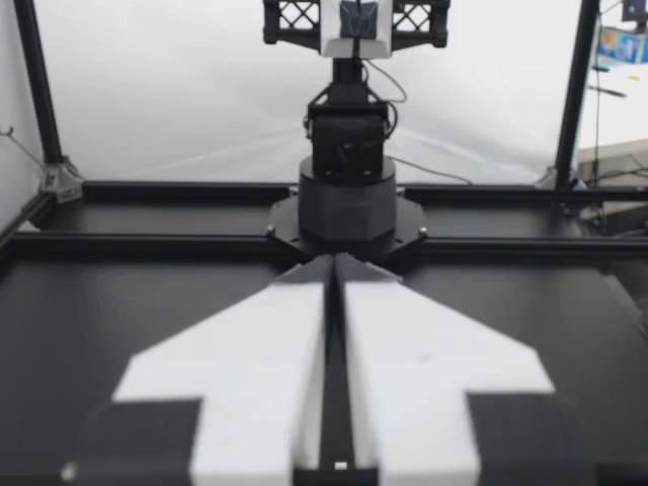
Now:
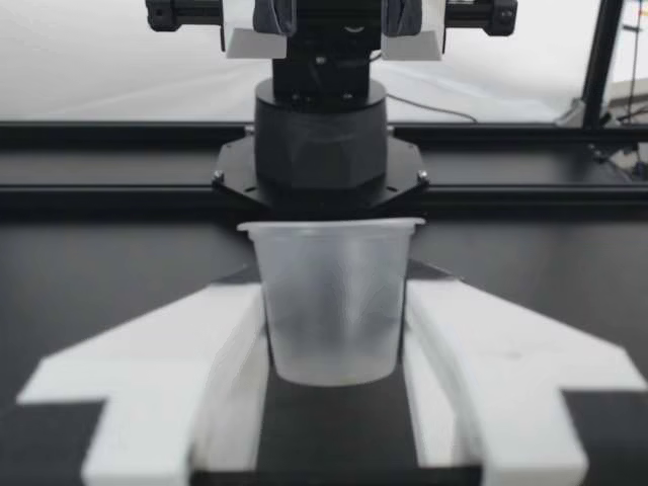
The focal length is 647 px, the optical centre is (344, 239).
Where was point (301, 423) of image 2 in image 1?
[330, 401]
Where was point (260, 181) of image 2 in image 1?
[302, 234]
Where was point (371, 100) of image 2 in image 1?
[384, 175]
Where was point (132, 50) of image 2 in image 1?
[200, 123]
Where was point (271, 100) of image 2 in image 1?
[311, 175]
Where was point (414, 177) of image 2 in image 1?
[416, 232]
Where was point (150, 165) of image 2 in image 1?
[218, 218]
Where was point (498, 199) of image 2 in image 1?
[480, 249]
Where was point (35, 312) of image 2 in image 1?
[150, 326]
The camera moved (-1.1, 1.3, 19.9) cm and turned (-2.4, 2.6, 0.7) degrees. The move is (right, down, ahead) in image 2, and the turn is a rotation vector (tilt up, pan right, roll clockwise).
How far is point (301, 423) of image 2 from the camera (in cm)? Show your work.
Same point in image 1: (330, 401)
Lens distortion: small
Corrected for the turn = (330, 401) rotated by (2.4, -2.6, -0.7) degrees = (303, 373)
Parallax in y = 373 − 423 = -50 px
Pixels from centre = 373 − 239 = 134 px
Depth = (focal length × move down − pixels from centre × move ahead) ÷ parallax = (647 × 1.3 − 134 × 19.9) ÷ (-50) = (841.1 − 2666.6) ÷ (-50) = -1825.5 ÷ (-50) = 36.5 cm
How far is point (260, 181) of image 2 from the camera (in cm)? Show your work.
Same point in image 1: (302, 234)
Lens distortion: small
Corrected for the turn = (302, 234) rotated by (2.4, -2.6, -0.7) degrees = (272, 207)
Parallax in y = 207 − 181 = 26 px
Pixels from centre = 207 − 239 = -32 px
Depth = (focal length × move down − pixels from centre × move ahead) ÷ parallax = (647 × 1.3 − (-32) × 19.9) ÷ 26 = (841.1 − (-636.8)) ÷ 26 = 1477.9 ÷ 26 = 56.8 cm
